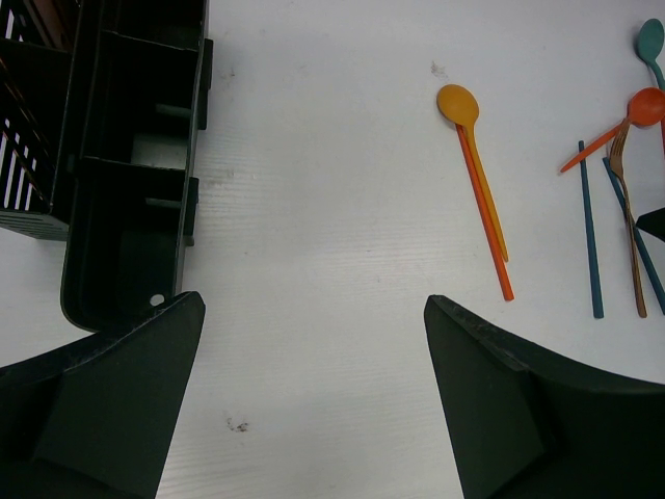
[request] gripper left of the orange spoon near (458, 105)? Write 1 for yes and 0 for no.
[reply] 1
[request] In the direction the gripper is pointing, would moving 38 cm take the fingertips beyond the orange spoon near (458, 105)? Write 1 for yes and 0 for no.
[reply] 1
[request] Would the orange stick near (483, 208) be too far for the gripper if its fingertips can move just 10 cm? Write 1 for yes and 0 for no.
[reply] 1
